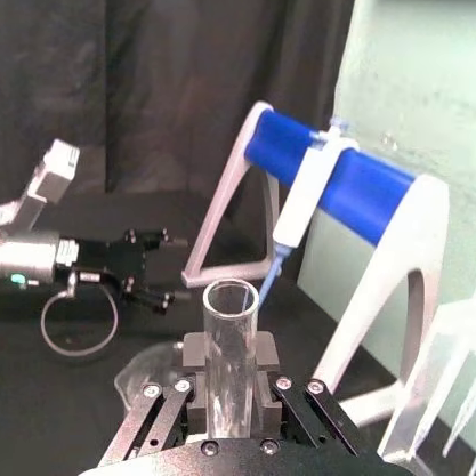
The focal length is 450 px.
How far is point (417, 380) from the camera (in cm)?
37.8
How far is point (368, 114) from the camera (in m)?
0.913
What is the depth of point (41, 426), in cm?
42.6
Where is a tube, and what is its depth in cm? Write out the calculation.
Location: (230, 327)
Edges: (206, 358), (255, 358)
Apparent span = 255 − 206 = 49 px
True span ≈ 1.5 cm
Depth = focal length × true span ÷ apparent span = 450 × 1.5 ÷ 49 = 13.8 cm
